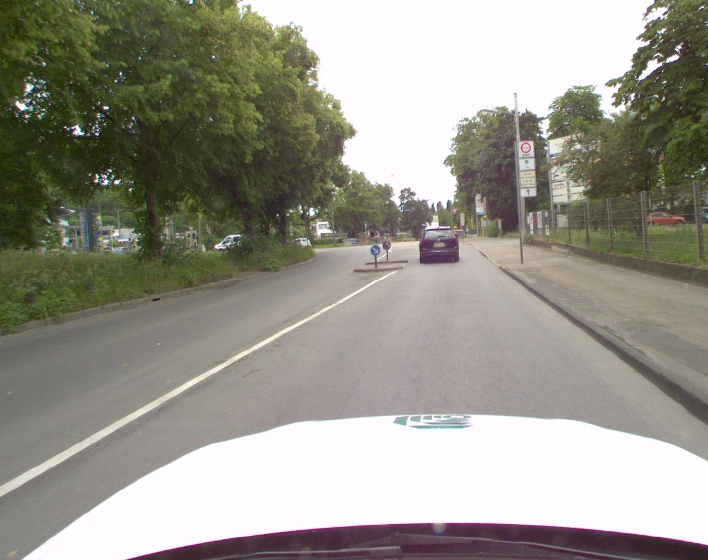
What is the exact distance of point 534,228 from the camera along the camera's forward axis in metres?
25.4

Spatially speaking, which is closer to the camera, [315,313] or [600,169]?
[315,313]

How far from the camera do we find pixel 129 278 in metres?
13.9

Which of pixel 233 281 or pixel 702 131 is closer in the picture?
pixel 702 131

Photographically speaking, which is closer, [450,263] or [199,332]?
[199,332]

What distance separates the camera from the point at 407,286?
527 inches

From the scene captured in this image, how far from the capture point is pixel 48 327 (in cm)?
1055

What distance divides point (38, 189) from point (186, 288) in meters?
5.60

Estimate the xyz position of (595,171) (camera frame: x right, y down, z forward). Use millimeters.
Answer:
(7559, -3309, 13579)

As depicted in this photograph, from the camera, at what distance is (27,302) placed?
11.1 metres

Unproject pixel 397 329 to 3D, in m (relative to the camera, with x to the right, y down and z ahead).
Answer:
(0.75, 0.76, 7.71)

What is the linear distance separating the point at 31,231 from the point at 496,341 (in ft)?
86.6

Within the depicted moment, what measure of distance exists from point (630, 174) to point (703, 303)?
7538 millimetres

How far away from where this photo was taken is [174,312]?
11.4 m

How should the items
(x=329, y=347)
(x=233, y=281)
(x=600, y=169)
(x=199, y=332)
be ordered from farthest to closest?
(x=233, y=281)
(x=600, y=169)
(x=199, y=332)
(x=329, y=347)

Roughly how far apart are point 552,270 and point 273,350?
971 cm

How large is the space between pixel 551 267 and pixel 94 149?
15.4 m

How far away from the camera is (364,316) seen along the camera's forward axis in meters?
9.09

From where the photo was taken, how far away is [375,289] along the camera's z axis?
516 inches

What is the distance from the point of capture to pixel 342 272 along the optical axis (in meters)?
19.0

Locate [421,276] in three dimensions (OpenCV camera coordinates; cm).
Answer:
(234, -13, 1569)

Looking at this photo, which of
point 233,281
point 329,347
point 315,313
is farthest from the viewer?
point 233,281

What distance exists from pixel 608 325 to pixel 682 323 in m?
0.94
